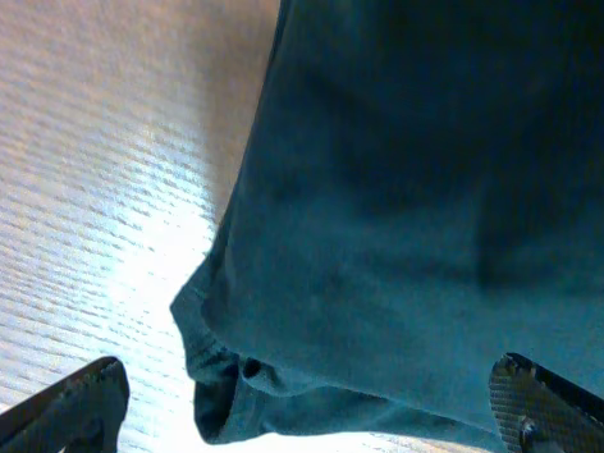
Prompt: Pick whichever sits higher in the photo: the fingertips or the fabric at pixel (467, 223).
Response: The fabric at pixel (467, 223) is higher in the photo.

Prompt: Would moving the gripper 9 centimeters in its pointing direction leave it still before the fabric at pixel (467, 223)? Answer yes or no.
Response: no

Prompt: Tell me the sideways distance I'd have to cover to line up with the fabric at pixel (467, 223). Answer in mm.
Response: 49 millimeters right, more or less.

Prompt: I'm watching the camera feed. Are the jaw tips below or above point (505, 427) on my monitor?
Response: In the image, the jaw tips are above point (505, 427).

